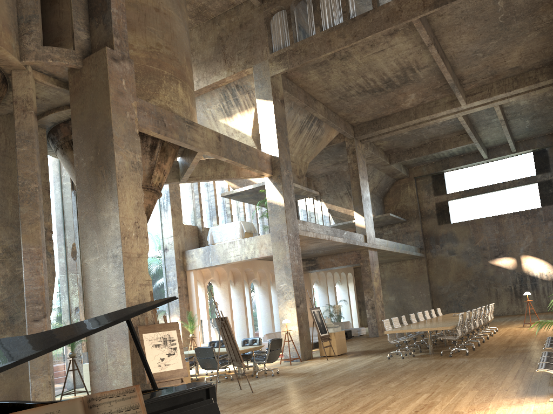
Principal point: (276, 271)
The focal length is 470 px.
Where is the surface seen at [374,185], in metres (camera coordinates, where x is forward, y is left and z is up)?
(27.48, -5.68, 4.98)

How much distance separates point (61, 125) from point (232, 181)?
8.15 m

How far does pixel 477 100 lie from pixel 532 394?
15063 mm

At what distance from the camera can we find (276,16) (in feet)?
49.2

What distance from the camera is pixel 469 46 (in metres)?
15.3

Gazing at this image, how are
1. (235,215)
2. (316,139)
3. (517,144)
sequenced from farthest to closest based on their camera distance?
(235,215) → (517,144) → (316,139)

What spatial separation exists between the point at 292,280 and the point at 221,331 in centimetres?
477

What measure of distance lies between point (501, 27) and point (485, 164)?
42952 millimetres

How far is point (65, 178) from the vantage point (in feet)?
45.0

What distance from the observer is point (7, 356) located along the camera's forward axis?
4.67 ft

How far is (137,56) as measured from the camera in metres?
10.7

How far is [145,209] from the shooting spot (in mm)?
11830

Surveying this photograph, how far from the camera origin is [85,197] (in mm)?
8569

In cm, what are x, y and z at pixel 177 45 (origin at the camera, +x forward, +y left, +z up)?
(1160, 242, 552)

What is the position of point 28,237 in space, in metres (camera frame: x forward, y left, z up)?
(8.28, 4.32, 0.59)

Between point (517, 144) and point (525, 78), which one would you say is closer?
point (525, 78)

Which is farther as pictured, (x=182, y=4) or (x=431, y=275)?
(x=431, y=275)

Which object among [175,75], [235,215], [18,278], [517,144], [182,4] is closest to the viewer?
[18,278]

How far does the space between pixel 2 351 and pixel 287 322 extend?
12.2 m

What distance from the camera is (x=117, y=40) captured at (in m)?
8.60

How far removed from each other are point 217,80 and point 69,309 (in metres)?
8.74

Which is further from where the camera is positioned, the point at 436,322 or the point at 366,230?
the point at 366,230

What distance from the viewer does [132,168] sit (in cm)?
848
